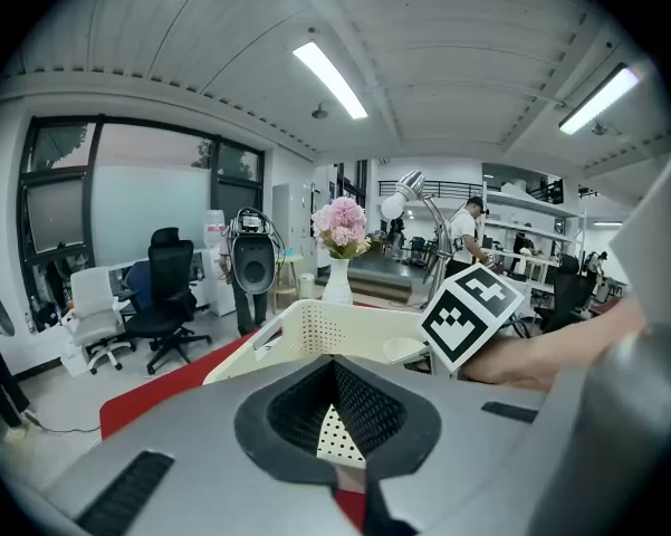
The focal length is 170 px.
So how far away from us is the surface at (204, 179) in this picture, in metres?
1.93 m.

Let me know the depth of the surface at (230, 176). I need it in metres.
2.23 m.

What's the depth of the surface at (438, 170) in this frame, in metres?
4.94 m.

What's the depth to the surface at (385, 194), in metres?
6.37 m.

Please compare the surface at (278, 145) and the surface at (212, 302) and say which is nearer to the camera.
The surface at (212, 302).

